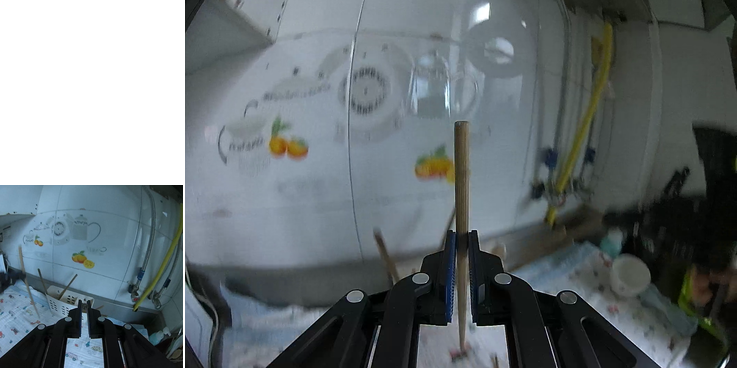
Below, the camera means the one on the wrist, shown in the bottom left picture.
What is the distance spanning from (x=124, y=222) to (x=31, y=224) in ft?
1.42

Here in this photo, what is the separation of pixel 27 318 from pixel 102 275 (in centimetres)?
41.7

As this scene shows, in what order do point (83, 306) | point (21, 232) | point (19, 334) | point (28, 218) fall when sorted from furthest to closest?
point (21, 232)
point (28, 218)
point (19, 334)
point (83, 306)

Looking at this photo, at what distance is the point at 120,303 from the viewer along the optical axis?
38.5 cm

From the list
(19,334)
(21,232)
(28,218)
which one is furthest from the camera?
(21,232)

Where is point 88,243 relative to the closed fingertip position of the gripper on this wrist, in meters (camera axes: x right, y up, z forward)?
(0.002, 0.169, 0.186)

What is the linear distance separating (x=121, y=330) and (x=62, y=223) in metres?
0.38

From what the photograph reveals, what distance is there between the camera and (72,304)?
0.39 meters

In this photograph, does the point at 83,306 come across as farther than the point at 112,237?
No

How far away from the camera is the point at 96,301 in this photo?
1.302 feet

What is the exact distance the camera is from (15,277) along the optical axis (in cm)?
13.0

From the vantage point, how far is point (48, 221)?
0.29m

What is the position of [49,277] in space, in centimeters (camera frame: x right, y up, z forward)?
(-22.0, -0.2, 42.6)

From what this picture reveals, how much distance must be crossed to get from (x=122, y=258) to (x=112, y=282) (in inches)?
4.47

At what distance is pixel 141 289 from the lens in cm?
34.3

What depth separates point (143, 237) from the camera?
0.841 ft

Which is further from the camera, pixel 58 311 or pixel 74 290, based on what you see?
pixel 74 290

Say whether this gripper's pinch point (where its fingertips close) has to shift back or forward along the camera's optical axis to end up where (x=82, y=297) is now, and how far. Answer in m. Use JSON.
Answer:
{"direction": "forward", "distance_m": 0.224}

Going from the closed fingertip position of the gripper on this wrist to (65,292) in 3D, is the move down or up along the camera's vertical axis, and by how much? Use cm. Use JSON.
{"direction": "down", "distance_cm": 2.3}

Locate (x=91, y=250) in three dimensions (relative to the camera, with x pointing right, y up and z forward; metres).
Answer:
(0.002, 0.100, 0.323)

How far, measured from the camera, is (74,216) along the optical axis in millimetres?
273

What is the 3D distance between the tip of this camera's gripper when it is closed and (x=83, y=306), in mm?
14

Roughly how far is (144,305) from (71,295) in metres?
0.37

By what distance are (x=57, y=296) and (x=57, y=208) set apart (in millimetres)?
395

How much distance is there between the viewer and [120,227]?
0.26m

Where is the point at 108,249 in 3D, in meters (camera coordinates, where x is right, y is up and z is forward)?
(0.062, 0.100, 0.309)

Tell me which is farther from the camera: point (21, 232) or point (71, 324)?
point (21, 232)
